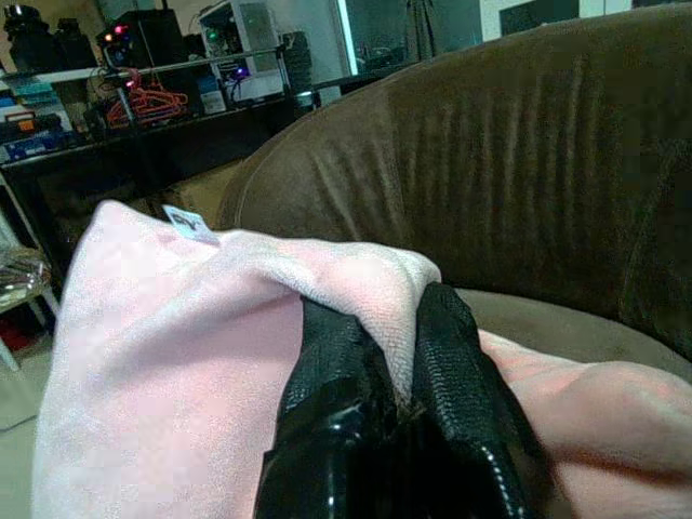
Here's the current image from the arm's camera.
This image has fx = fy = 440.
Of the surface at (539, 318) and the surface at (593, 442), the camera is farther from the surface at (539, 318).
In this image, the depth of the surface at (560, 92) is roughly 57 centimetres.
The surface at (591, 55) sits 55 centimetres from the camera.
The camera is separated from the surface at (381, 194) by 72 centimetres.
The surface at (156, 500) appears at a camera distance of 10 centimetres.
In camera coordinates, the surface at (175, 234) has a depth of 18 centimetres.
